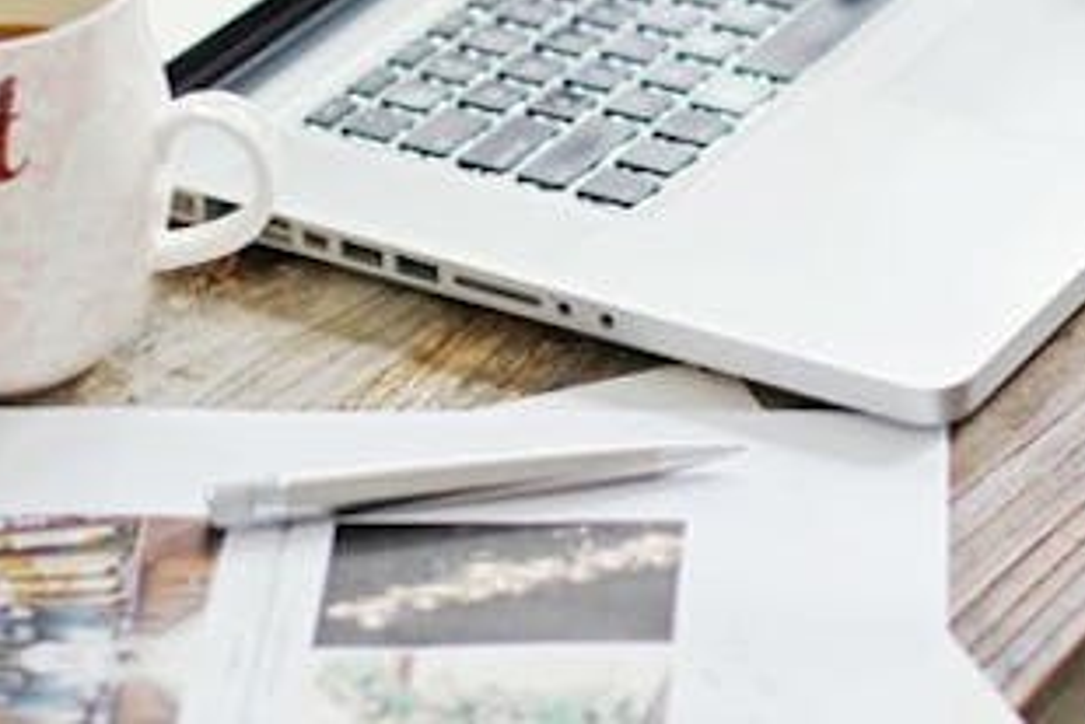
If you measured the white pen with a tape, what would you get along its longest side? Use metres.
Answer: about 0.13 m
